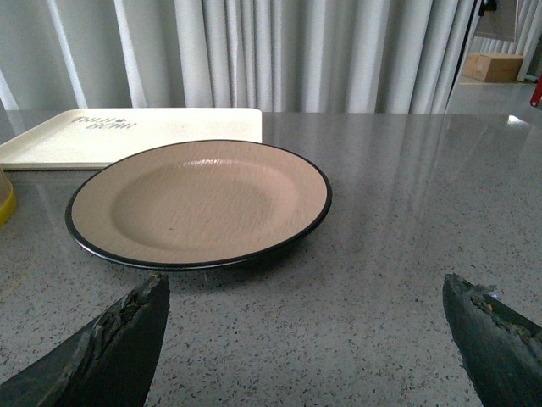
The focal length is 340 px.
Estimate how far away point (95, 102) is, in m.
0.704
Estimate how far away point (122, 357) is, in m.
0.075
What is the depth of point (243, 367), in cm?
20.1
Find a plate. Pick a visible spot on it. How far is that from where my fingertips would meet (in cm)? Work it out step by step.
Where the fingertips would meet: pixel (297, 283), depth ≈ 10.0 cm
Plate: pixel (195, 205), depth ≈ 33.3 cm
Ahead = object depth − fingertip depth = 33.3 − 10.0 = 23.3 cm
Right of the fingertips ≈ -8.3 cm
Down from the fingertips ≈ -2.4 cm
Straight-line distance = √(ahead² + right² + down²) = √(23.3² + (-8.3)² + (-2.4)²) = 24.9 cm
